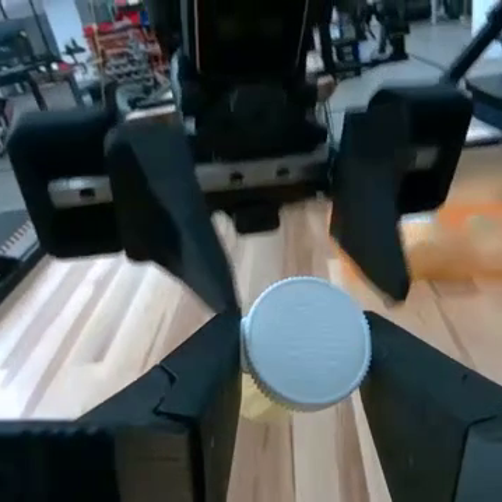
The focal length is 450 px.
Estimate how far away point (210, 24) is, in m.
0.173
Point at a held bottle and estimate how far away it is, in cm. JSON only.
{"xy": [301, 343], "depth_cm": 9.2}
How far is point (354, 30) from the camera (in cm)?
202.8
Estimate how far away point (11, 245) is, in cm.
310.3
